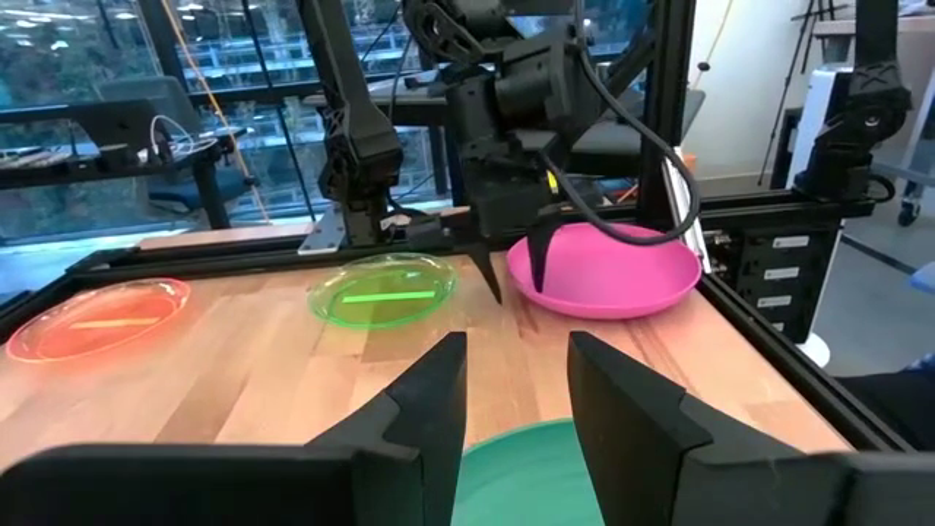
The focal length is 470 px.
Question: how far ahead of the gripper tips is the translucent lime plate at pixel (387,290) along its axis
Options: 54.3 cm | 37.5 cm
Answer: 37.5 cm

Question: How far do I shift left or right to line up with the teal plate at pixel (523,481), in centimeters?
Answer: right 1.9 cm

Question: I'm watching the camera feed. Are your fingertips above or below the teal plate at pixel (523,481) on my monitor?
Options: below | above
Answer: above

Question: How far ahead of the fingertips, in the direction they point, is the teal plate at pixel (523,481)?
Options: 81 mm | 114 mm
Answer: 114 mm

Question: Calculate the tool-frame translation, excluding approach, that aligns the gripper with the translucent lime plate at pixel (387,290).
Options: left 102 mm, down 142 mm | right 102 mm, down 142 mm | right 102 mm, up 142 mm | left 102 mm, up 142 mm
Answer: left 102 mm, down 142 mm

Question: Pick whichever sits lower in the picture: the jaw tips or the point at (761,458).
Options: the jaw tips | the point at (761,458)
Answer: the point at (761,458)

